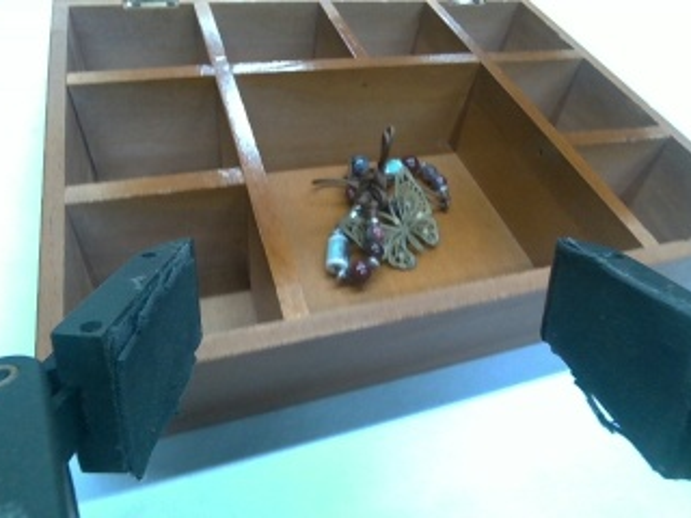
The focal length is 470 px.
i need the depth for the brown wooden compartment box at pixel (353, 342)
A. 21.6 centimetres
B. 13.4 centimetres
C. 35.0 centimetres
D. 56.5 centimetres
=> B. 13.4 centimetres
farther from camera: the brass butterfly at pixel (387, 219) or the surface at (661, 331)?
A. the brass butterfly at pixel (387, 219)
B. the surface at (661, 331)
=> A. the brass butterfly at pixel (387, 219)
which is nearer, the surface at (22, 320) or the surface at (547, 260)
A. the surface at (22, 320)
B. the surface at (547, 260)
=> A. the surface at (22, 320)
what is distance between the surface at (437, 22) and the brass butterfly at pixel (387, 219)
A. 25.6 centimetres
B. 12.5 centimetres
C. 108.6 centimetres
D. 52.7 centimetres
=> B. 12.5 centimetres
